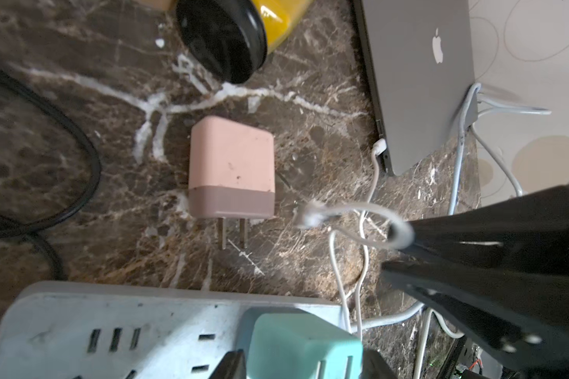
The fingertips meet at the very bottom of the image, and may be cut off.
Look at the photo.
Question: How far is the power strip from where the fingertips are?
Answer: 70 mm.

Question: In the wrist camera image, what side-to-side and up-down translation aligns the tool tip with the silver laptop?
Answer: Right: 120 mm / up: 140 mm.

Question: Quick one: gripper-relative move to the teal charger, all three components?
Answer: Right: 1 mm / up: 1 mm / forward: 2 mm.

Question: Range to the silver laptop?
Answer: 281 mm.

